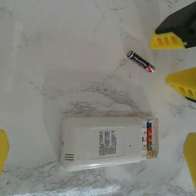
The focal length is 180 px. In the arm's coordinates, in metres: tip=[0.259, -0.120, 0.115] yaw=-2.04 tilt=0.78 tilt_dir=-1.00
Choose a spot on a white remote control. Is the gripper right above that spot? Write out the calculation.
White remote control: pixel (105, 143)
Where the gripper would land: (51, 124)
Gap right in the picture: about 0.054 m
Gap up in the picture: about -0.020 m
Picture right, in the arm's axes = (cos(yaw), sin(yaw)) = (cos(-2.04), sin(-2.04)) = (-0.452, -0.892)
Picture up, in the arm's axes = (-sin(yaw), cos(yaw)) = (0.892, -0.452)
Move = gap right * picture right + gap up * picture up = 0.054 * (-0.452, -0.892) + (-0.020) * (0.892, -0.452) = (-0.042, -0.039) m
Goal = tip + move = (0.259, -0.120) + (-0.042, -0.039) = (0.217, -0.159) m
Distance to move = sqrt((-0.042)^2 + (-0.039)^2) = 0.057 m
Lined up (within 0.02 m)? 0.057 >= 0.02, so no
